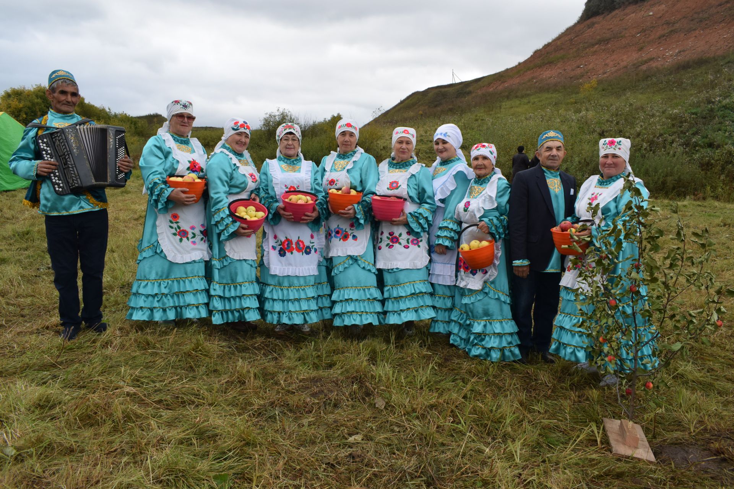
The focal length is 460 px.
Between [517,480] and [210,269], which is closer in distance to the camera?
[517,480]

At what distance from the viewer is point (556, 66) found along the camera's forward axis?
116 ft

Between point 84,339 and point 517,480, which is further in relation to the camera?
point 84,339

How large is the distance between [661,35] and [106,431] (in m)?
38.5

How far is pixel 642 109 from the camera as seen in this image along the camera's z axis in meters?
18.8

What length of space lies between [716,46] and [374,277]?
30042 mm

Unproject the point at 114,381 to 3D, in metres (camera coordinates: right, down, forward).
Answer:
(-1.88, 1.02, 3.39)

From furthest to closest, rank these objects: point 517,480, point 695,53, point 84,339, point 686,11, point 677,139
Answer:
point 686,11 → point 695,53 → point 677,139 → point 84,339 → point 517,480

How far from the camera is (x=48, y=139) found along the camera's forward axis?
3.77 m

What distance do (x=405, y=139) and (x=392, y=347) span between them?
2.04 m

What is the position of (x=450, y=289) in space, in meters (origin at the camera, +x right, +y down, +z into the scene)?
(0.84, 0.45, 4.57)

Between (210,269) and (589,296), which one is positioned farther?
(210,269)

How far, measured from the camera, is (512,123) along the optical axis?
19.8 meters

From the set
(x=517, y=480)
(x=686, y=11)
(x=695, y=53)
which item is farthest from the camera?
(x=686, y=11)

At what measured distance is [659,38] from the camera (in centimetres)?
3059

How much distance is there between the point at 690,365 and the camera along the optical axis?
4051 millimetres

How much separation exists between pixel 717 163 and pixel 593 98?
11.2m

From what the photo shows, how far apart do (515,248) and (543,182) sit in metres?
0.63

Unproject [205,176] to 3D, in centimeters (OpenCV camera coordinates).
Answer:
(-157, -67, 445)

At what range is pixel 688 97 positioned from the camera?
62.0 feet

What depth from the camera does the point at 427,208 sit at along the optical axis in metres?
4.43

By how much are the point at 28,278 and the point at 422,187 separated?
547 cm

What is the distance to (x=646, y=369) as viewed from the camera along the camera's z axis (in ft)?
12.1
